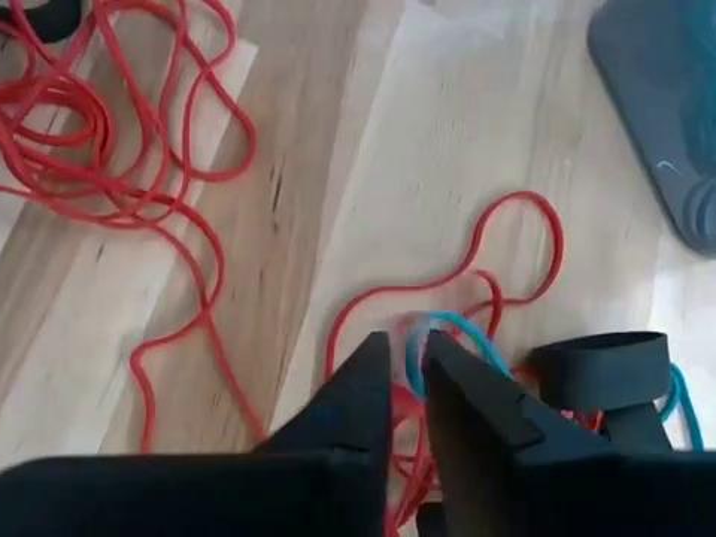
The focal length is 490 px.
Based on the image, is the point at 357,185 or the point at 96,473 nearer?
the point at 96,473

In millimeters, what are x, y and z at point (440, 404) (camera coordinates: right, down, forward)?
(15, 25, 89)

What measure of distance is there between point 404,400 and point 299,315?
4.4cm

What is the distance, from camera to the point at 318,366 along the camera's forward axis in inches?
6.07

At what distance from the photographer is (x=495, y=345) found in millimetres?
172

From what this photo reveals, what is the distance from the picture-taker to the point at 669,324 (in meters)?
0.194

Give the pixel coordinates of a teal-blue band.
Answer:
(455, 333)

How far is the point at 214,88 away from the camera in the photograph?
16.0cm

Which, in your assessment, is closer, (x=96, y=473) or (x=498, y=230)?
(x=96, y=473)

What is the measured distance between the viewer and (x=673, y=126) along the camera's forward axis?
0.185 metres

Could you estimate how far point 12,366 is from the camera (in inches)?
5.22

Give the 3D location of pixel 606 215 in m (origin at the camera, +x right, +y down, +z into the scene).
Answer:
(0.102, -0.022, 0.195)

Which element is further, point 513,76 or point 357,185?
point 513,76

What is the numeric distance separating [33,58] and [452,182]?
0.453 ft

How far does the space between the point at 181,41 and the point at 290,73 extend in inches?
1.43

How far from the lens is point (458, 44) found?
191 millimetres

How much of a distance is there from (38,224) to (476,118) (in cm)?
15.3

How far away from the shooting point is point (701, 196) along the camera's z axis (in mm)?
187
